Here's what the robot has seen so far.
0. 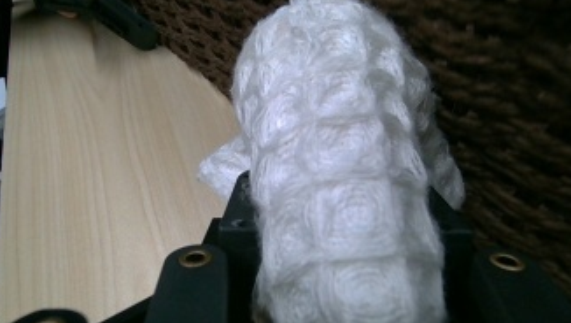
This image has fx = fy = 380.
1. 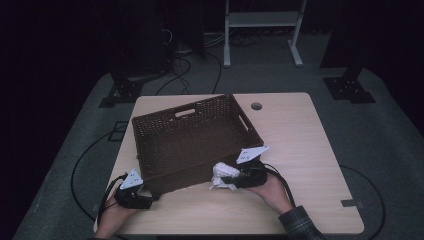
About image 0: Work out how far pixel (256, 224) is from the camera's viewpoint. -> 3 inches
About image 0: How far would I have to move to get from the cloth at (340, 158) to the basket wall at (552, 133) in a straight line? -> 2 inches
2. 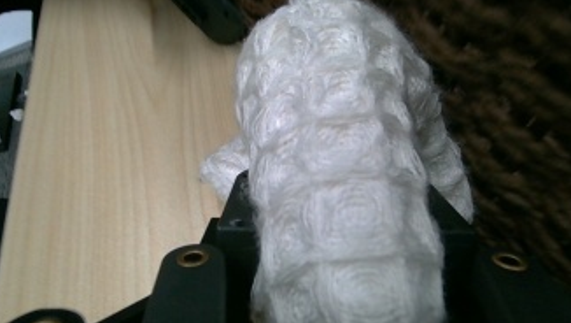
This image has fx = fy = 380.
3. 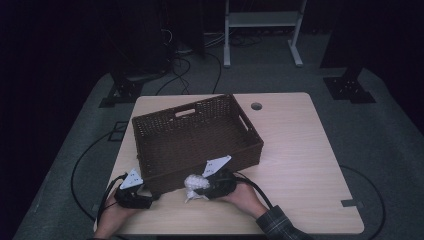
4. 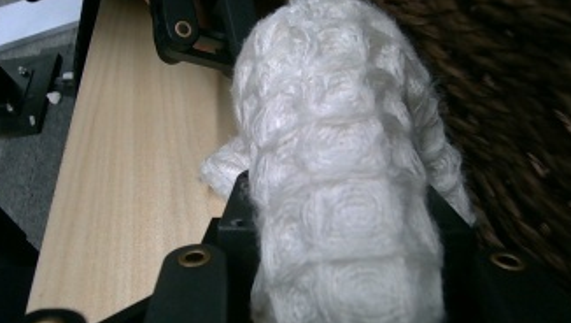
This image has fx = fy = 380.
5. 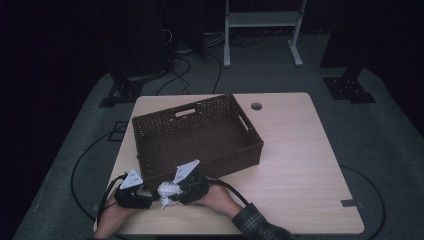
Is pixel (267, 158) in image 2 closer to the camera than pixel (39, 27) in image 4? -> Yes
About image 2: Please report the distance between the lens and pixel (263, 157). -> 3 inches
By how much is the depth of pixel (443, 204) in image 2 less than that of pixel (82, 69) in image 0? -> 8 inches
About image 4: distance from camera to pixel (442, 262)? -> 3 inches
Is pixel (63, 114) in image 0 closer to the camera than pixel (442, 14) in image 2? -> No
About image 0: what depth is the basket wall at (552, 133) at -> 3 inches
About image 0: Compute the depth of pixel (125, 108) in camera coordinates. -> 10 inches
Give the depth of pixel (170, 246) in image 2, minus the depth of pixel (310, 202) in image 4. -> 3 inches
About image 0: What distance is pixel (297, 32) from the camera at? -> 3 inches
